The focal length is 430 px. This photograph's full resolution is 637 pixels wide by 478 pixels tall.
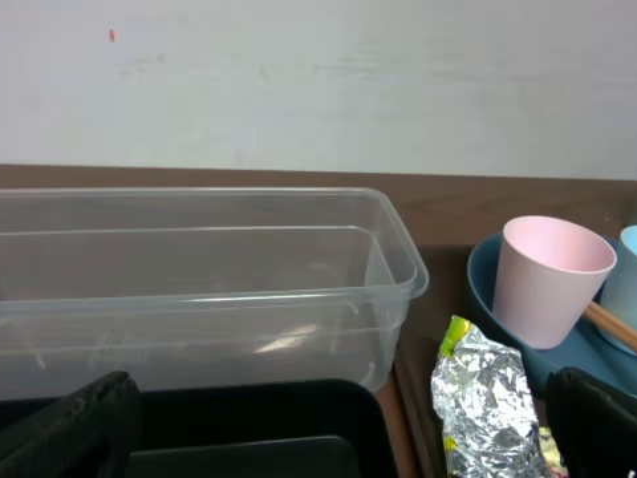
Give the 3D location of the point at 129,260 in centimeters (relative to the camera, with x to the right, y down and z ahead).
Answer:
(-14.9, 1.7, 34.7)

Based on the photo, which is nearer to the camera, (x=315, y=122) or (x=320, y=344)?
(x=320, y=344)

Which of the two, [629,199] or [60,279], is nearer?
[60,279]

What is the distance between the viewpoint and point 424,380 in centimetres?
30.0

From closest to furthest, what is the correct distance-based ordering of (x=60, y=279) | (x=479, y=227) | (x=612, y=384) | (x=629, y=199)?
(x=612, y=384), (x=60, y=279), (x=479, y=227), (x=629, y=199)

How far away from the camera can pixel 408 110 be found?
57.6 centimetres

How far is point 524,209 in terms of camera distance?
21.31 inches

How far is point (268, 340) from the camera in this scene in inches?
9.84

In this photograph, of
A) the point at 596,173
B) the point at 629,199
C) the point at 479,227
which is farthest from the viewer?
the point at 596,173

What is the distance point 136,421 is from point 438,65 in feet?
1.829

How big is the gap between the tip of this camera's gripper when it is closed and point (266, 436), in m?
0.186

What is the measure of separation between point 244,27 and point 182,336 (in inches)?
16.29

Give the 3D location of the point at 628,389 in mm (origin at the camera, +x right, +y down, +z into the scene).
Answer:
(219, 107, 291)

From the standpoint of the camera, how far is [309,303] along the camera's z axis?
22.9 centimetres

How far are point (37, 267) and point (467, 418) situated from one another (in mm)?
330

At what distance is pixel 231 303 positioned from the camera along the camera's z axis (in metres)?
0.223

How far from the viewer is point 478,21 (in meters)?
0.523

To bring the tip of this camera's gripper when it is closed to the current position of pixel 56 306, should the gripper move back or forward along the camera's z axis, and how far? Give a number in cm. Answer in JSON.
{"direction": "forward", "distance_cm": 11.9}

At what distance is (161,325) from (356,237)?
17.2 cm

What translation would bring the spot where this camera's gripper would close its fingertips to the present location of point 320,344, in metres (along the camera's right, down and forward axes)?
(-0.003, 0.029, 0.161)

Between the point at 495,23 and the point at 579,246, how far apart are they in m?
0.348

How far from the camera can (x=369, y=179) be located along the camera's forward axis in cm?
59.8

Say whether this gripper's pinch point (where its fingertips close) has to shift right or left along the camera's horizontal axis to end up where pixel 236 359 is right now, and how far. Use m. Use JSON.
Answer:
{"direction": "left", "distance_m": 0.052}

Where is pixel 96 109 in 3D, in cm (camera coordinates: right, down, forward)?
(-28.2, -16.4, 55.9)

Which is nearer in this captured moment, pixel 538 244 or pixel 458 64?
pixel 538 244

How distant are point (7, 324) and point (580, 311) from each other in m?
0.344

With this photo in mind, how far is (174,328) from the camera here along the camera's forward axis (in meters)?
0.234
